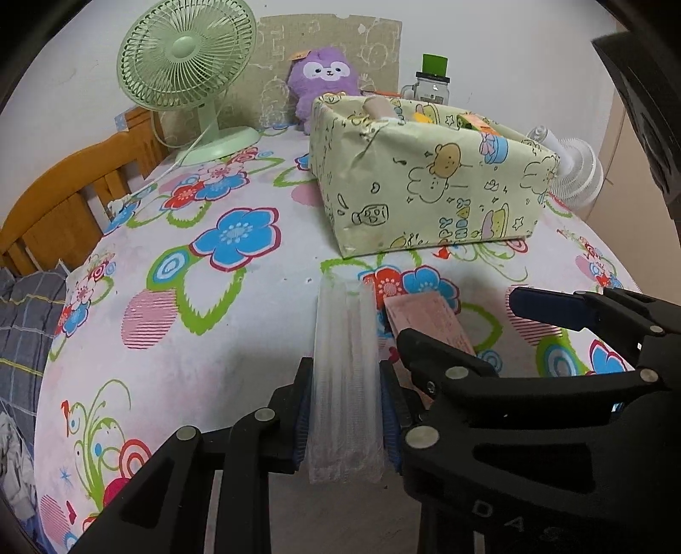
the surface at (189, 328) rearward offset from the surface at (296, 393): 65 mm
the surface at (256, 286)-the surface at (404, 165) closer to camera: the surface at (404, 165)
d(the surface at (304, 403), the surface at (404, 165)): 131 mm
